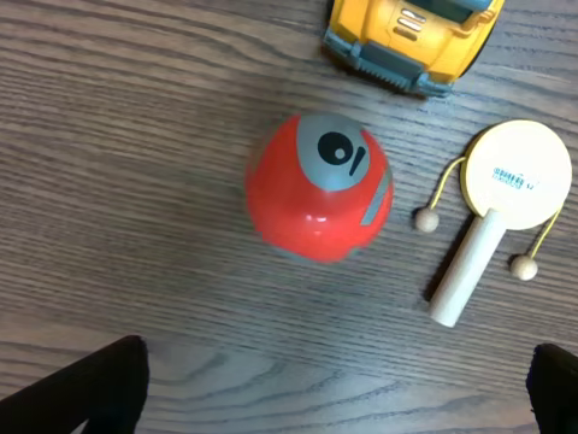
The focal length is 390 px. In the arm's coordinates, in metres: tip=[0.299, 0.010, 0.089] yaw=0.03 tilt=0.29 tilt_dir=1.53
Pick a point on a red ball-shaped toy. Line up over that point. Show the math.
Red ball-shaped toy: at (319, 179)
Where the gripper would land: (336, 253)
Gap right in the image ~ -0.006 m
Gap up in the image ~ 0.040 m
Image right, in the arm's axes = (cos(yaw), sin(yaw)) = (cos(0.03), sin(0.03)) = (1.000, 0.030)
Image up, in the arm's axes = (-sin(yaw), cos(yaw)) = (-0.030, 1.000)
Move = gap right * image right + gap up * image up = -0.006 * (1.000, 0.030) + 0.040 * (-0.030, 1.000) = (-0.007, 0.040) m
Goal = tip + move = (0.299, 0.010) + (-0.007, 0.040) = (0.292, 0.050) m
Distance to move = sqrt((-0.007)**2 + 0.040**2) = 0.041 m
Already lined up (within 0.02 m)? 0.041 >= 0.02, so no
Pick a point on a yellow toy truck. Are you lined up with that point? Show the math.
Yellow toy truck: at (413, 41)
Where the gripper would land: (336, 253)
Gap right in the image ~ 0.027 m
Gap up in the image ~ 0.087 m
Image right, in the arm's axes = (cos(yaw), sin(yaw)) = (cos(0.03), sin(0.03)) = (1.000, 0.030)
Image up, in the arm's axes = (-sin(yaw), cos(yaw)) = (-0.030, 1.000)
Move = gap right * image right + gap up * image up = 0.027 * (1.000, 0.030) + 0.087 * (-0.030, 1.000) = (0.024, 0.088) m
Goal = tip + move = (0.299, 0.010) + (0.024, 0.088) = (0.323, 0.098) m
Distance to move = sqrt(0.024**2 + 0.088**2) = 0.091 m
Lined up (within 0.02 m)? 0.091 >= 0.02, so no
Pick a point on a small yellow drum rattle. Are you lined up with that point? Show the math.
Small yellow drum rattle: at (517, 168)
Where the gripper would land: (336, 253)
Gap right in the image ~ 0.082 m
Gap up in the image ~ 0.043 m
Image right, in the arm's axes = (cos(yaw), sin(yaw)) = (cos(0.03), sin(0.03)) = (1.000, 0.030)
Image up, in the arm's axes = (-sin(yaw), cos(yaw)) = (-0.030, 1.000)
Move = gap right * image right + gap up * image up = 0.082 * (1.000, 0.030) + 0.043 * (-0.030, 1.000) = (0.081, 0.045) m
Goal = tip + move = (0.299, 0.010) + (0.081, 0.045) = (0.380, 0.055) m
Distance to move = sqrt(0.081**2 + 0.045**2) = 0.093 m
Lined up (within 0.02 m)? 0.093 >= 0.02, so no
